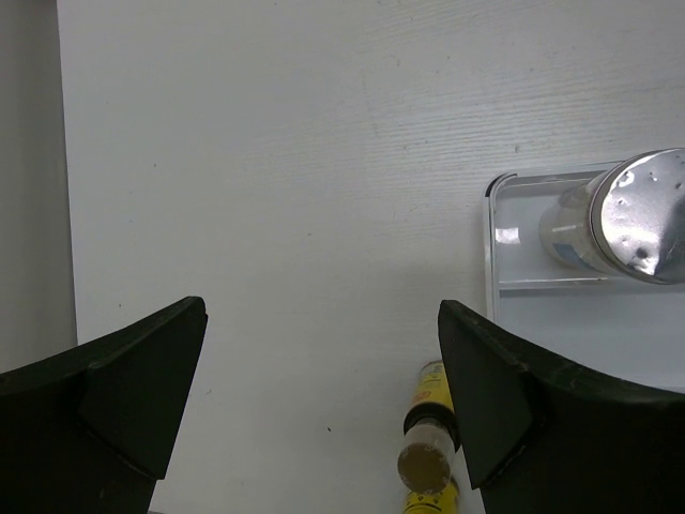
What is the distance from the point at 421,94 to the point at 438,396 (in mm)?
248

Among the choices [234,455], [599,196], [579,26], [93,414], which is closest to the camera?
[93,414]

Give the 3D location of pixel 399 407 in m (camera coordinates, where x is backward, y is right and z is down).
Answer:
(-0.373, 0.058, 0.130)

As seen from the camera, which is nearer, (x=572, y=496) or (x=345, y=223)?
(x=572, y=496)

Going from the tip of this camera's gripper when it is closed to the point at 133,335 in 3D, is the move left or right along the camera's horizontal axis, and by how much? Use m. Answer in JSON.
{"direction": "left", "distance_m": 0.045}

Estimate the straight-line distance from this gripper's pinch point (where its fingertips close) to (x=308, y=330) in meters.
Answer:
0.255

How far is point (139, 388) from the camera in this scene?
10.2 centimetres

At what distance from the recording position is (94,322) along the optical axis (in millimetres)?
487

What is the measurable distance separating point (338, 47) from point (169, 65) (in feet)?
0.624

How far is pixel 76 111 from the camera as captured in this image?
1.603ft

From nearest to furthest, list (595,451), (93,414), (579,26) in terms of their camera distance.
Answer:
(595,451) < (93,414) < (579,26)

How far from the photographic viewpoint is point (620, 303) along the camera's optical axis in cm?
31.1

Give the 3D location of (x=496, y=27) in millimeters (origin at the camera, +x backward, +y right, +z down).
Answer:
(-340, 132, -191)

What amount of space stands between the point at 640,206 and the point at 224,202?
349 mm

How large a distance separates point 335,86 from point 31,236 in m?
0.403

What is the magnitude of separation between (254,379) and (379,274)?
166 millimetres

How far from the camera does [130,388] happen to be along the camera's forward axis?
3.85 inches

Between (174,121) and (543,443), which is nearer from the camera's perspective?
(543,443)

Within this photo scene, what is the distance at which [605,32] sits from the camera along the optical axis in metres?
0.316

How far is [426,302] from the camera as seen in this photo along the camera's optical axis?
0.363 m

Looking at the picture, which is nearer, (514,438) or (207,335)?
(514,438)

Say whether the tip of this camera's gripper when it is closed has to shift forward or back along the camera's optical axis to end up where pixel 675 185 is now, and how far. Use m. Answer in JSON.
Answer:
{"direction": "forward", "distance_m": 0.024}

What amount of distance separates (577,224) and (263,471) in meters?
0.365

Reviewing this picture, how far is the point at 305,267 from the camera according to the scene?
0.399 meters

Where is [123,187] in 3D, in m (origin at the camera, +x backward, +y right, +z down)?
(-0.468, -0.236, -0.082)

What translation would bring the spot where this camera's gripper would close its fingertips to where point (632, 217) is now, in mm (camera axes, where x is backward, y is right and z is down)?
(-29, 133, -35)

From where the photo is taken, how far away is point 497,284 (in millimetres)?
332
